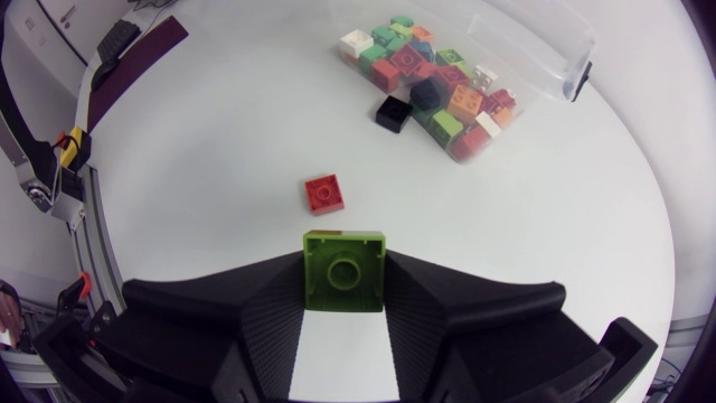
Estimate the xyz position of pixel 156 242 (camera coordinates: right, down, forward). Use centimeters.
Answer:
(-24.7, 6.9, 25.5)

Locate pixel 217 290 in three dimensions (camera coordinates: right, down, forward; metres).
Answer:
(-0.029, 0.022, 0.047)

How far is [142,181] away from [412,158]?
1.236ft

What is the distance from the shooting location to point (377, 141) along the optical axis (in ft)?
0.932

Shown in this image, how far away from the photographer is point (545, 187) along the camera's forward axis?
253 mm

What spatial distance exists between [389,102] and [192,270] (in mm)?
300

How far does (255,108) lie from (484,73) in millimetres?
276

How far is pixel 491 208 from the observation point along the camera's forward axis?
0.249 meters

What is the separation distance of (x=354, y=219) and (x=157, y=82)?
0.465m

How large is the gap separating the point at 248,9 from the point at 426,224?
54.7 cm

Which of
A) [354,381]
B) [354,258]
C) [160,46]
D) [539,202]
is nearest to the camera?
[354,258]

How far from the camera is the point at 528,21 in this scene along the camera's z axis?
14.47 inches

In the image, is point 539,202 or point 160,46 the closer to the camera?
point 539,202

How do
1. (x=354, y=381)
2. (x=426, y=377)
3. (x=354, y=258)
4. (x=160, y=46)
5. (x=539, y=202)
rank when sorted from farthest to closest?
1. (x=160, y=46)
2. (x=539, y=202)
3. (x=354, y=381)
4. (x=354, y=258)
5. (x=426, y=377)

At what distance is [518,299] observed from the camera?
0.039 m

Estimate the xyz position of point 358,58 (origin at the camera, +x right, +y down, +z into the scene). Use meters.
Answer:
(0.014, -0.167, 0.298)

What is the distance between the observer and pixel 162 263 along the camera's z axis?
0.245m

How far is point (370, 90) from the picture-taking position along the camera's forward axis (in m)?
0.312

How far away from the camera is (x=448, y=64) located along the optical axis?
177 mm

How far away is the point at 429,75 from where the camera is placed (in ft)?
0.688

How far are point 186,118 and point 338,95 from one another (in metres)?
0.233

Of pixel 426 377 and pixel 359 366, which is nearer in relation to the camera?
pixel 426 377

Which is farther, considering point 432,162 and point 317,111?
point 317,111
